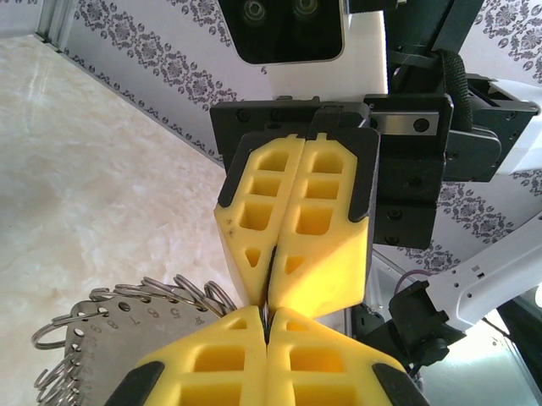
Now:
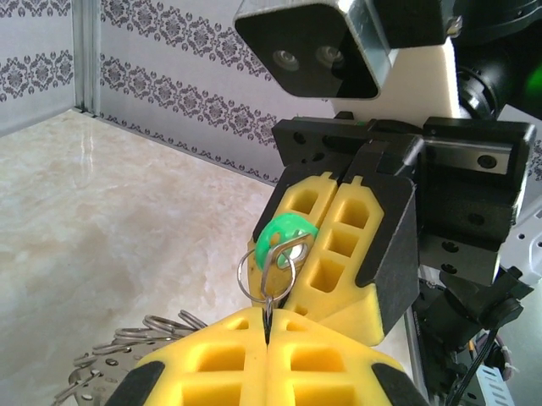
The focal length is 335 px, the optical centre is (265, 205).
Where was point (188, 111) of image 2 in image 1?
[170, 78]
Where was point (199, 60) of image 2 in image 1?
[197, 29]
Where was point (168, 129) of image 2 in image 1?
[141, 91]
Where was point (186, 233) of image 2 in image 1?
[150, 215]
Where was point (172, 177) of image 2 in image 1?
[141, 147]
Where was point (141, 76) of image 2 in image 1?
[126, 24]
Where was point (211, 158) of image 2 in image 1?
[182, 135]
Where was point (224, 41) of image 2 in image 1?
hidden
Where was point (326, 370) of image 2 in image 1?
on the gripper
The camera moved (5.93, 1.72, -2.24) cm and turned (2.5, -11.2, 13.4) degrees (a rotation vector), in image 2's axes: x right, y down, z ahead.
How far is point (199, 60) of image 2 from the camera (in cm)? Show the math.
Match in image 1: (197, 29)
Lens distortion: small
Without the rotation = (197, 29) rotated by (-2.5, 11.2, -13.4) degrees = (228, 64)
Disparity in x = 228 - 199 = 29 px
Pixels from centre = 228 - 265 = -37 px
Depth = (focal length * move right - pixels from centre * move ahead) / disparity = (335 * 5.93 - (-37) * (-2.24)) / 29 = (1986.55 - 82.88) / 29 = 1903.67 / 29 = 65.6 cm
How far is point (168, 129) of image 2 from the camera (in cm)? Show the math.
Match in image 1: (141, 91)
Lens distortion: small
Without the rotation = (141, 91) rotated by (-2.5, 11.2, -13.4) degrees = (192, 135)
Disparity in x = 192 - 168 = 24 px
Pixels from centre = 192 - 265 = -73 px
Depth = (focal length * move right - pixels from centre * move ahead) / disparity = (335 * 5.93 - (-73) * (-2.24)) / 24 = (1986.55 - 163.52) / 24 = 1823.03 / 24 = 76.0 cm
